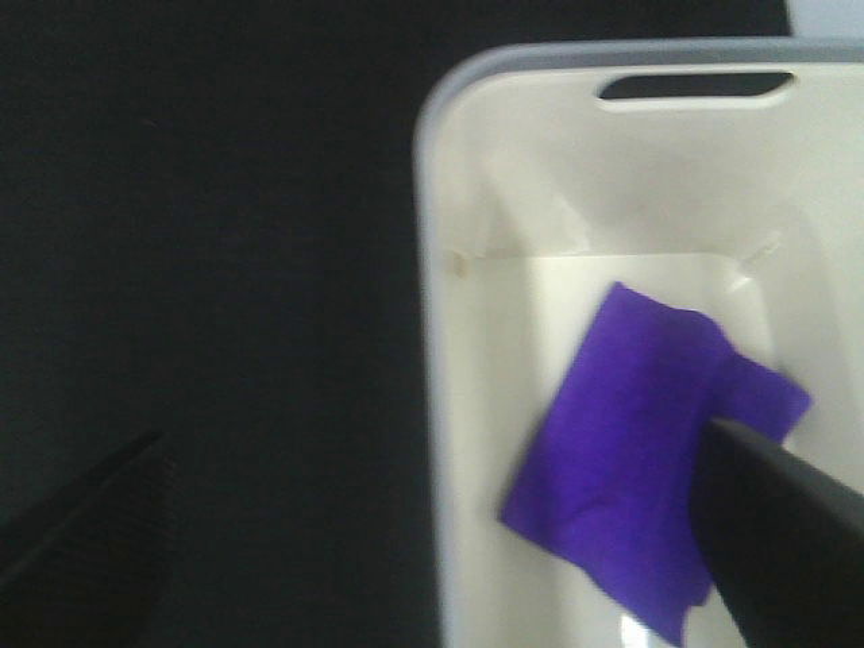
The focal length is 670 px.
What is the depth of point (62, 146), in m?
0.467
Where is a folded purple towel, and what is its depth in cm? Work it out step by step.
Pixel: (636, 466)
Endpoints: (587, 575), (719, 328)
Size in pixels = √((719 - 587)² + (575 - 328)²) = 280 px
Actual size ≈ 17.6 cm
Distance = focal length · actual size / size in pixels = 670 · 17.6 / 280 = 42.1 cm
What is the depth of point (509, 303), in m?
0.448
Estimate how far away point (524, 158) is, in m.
0.334
